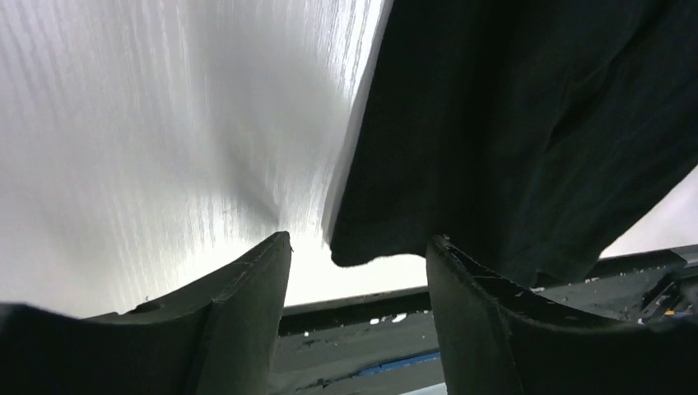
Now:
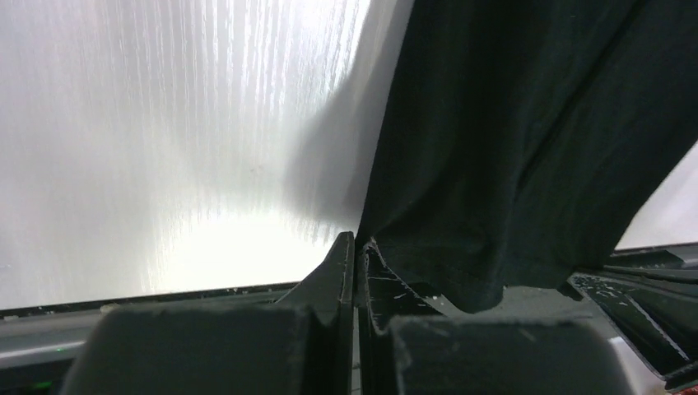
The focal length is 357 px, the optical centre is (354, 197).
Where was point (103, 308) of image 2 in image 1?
hidden
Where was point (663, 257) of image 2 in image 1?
[663, 258]
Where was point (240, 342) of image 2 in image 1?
on the gripper
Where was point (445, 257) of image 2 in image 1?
hidden
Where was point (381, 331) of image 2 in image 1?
on the gripper
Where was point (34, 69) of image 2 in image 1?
out of view
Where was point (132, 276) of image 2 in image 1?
hidden
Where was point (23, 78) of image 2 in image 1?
out of view
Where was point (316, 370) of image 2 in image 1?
on the gripper
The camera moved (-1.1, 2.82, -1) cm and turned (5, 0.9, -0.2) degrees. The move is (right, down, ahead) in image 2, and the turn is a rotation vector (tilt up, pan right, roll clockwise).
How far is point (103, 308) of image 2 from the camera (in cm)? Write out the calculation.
In image 1: hidden, so can't triangulate
Estimated depth: about 16.1 cm
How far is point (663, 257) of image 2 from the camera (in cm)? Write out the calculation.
In image 1: (663, 258)
Lens distortion: small
With the camera's turn undone = (663, 258) rotated by (-5, -0.9, 0.2) degrees = (659, 291)
Shift in y = 291 - 257 = 34 px
Pixels from centre = 291 - 197 = 94 px
Depth = (focal length * move down - pixels from centre * move ahead) / shift = (357 * 2.82 - 94 * (-1)) / 34 = (1006.74 - (-94)) / 34 = 1100.74 / 34 = 32.4 cm
